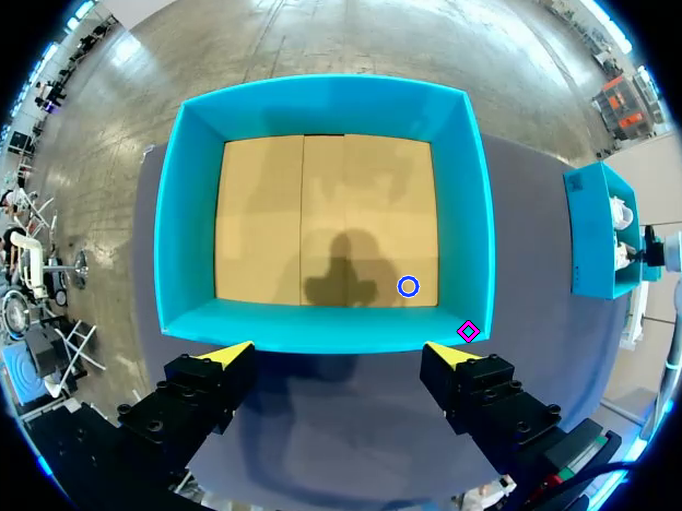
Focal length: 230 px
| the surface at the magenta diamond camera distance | 21.5 cm |
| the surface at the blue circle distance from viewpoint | 33.8 cm |
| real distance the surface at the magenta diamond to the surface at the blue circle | 13.3 cm |
